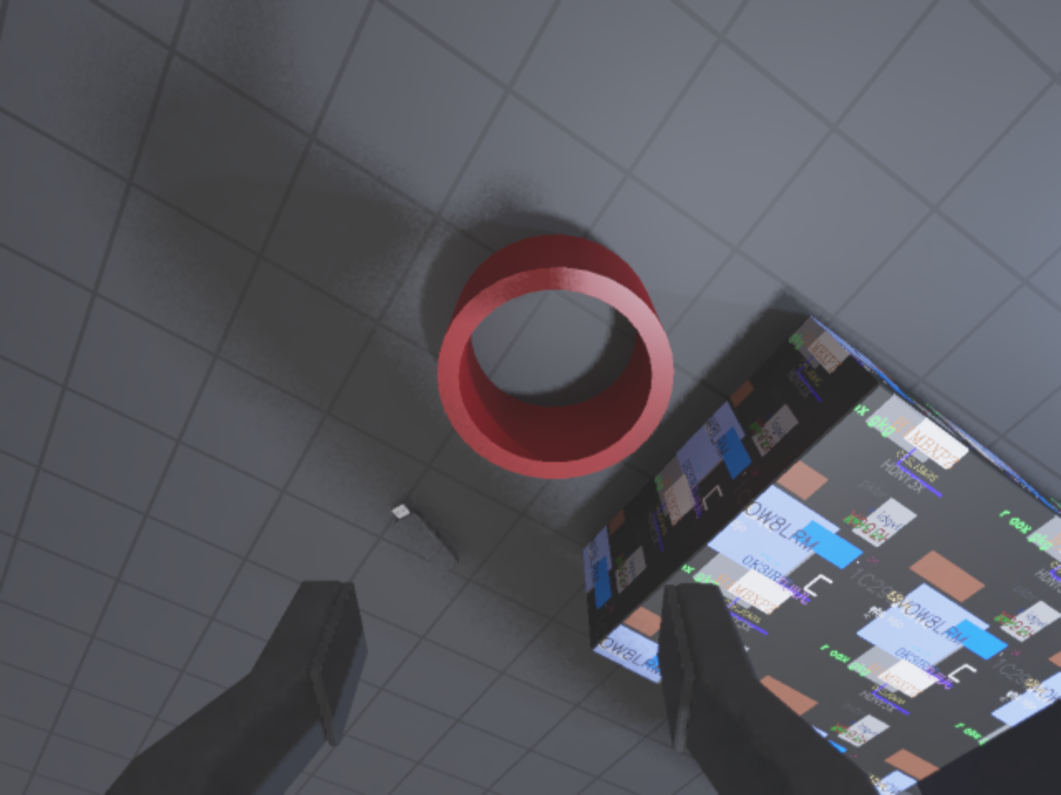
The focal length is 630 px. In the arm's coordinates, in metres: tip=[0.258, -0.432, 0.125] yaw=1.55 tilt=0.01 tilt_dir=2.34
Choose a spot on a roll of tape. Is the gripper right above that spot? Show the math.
Roll of tape: at (562, 428)
Spot straight below the gripper: (527, 334)
Offset right in the image: about 0.016 m
Offset up in the image: about -0.038 m
Image right, in the arm's axes = (cos(yaw), sin(yaw)) = (cos(1.55), sin(1.55)) = (0.021, 1.000)
Image up, in the arm's axes = (-sin(yaw), cos(yaw)) = (-1.000, 0.021)
Move = offset right * image right + offset up * image up = 0.016 * (0.021, 1.000) + (-0.038) * (-1.000, 0.021) = (0.038, 0.015) m
New position = tip + move = (0.258, -0.432) + (0.038, 0.015) = (0.296, -0.417) m
Length of the move = sqrt(0.038^2 + 0.015^2) = 0.041 m
Lined up (within 0.02 m)? 0.041 >= 0.02, so no
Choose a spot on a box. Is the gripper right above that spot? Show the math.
Box: at (849, 562)
Spot straight below the gripper: (527, 334)
Offset right in the image: about 0.135 m
Offset up in the image: about -0.074 m
Image right, in the arm's axes = (cos(yaw), sin(yaw)) = (cos(1.55), sin(1.55)) = (0.021, 1.000)
Image up, in the arm's axes = (-sin(yaw), cos(yaw)) = (-1.000, 0.021)
Move = offset right * image right + offset up * image up = 0.135 * (0.021, 1.000) + (-0.074) * (-1.000, 0.021) = (0.077, 0.133) m
New position = tip + move = (0.258, -0.432) + (0.077, 0.133) = (0.335, -0.299) m
Length of the move = sqrt(0.077^2 + 0.133^2) = 0.154 m
Lined up (within 0.02 m)? 0.154 >= 0.02, so no
